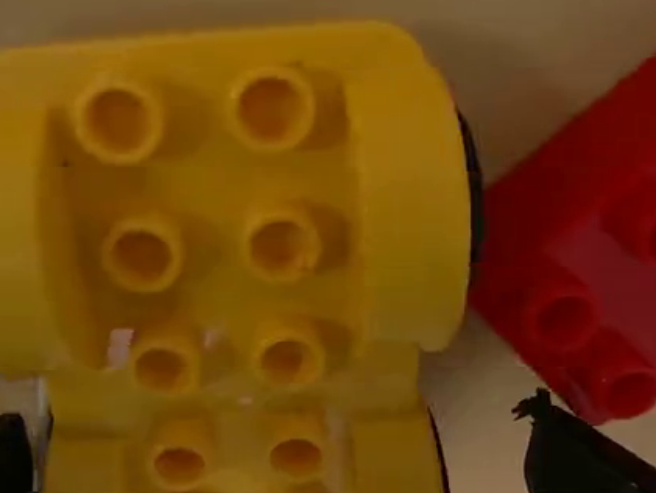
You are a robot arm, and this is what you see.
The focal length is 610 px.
Looking through the wrist camera, the vertical separation between the gripper's forward line and the red studded block located at (653,225) is 0.041 metres up.
To center on the red studded block located at (653,225), the arm must translate right.
The range from the camera to the red studded block located at (653,225) is 0.072 metres.
